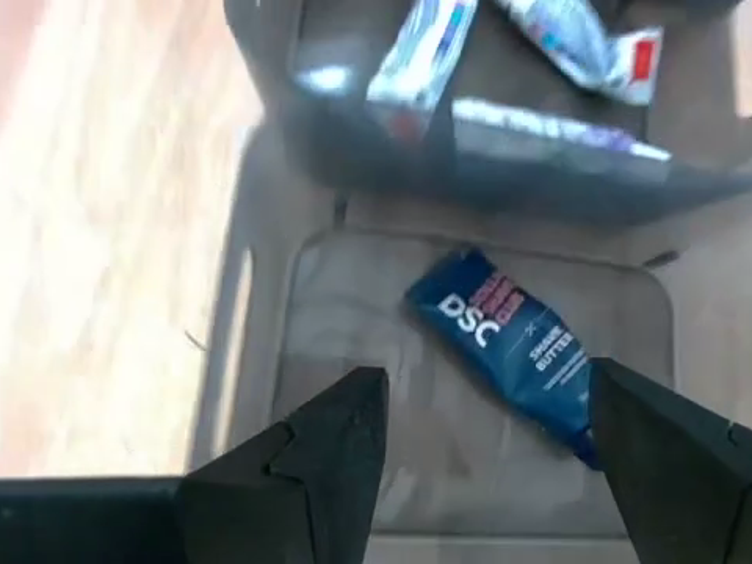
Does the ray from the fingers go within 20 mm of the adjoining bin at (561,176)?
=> no
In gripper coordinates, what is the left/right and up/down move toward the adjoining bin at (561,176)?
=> right 30 mm; up 32 mm
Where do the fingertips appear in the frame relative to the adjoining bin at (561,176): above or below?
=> below
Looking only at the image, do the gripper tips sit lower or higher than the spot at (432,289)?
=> lower
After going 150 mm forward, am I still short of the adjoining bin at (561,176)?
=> no
